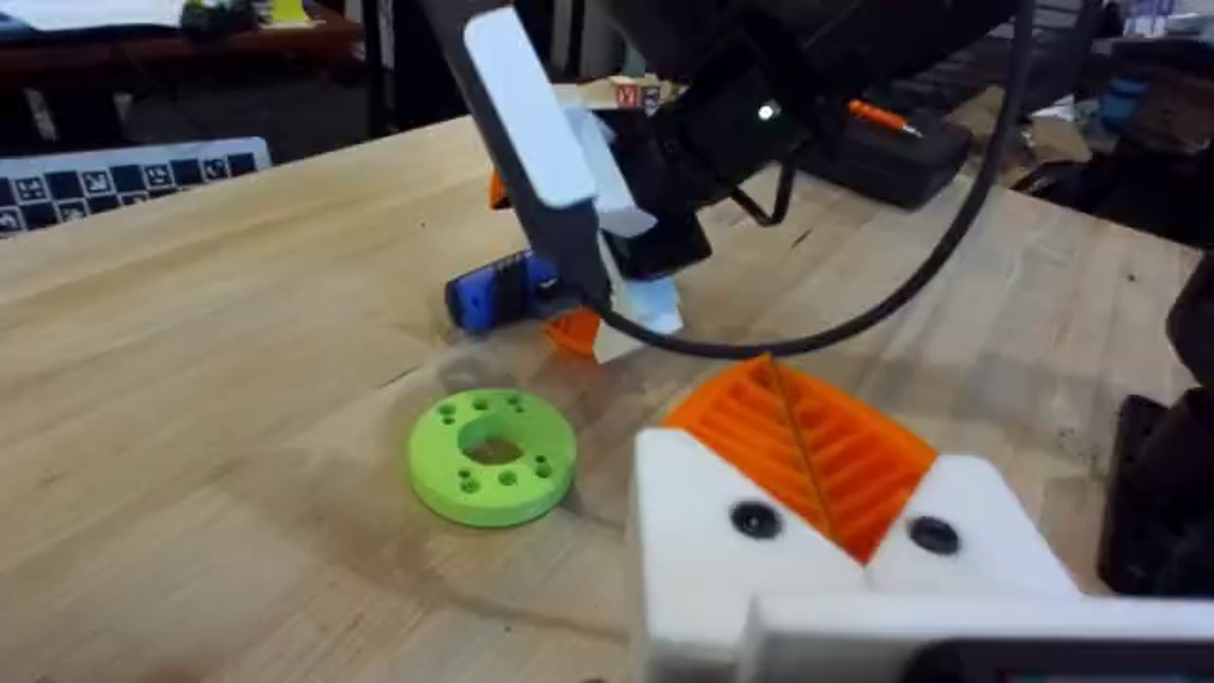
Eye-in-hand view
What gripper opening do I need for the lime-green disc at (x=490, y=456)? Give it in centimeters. roughly 8.7 centimeters
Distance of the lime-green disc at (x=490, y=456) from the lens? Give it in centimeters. About 38.1 centimeters.
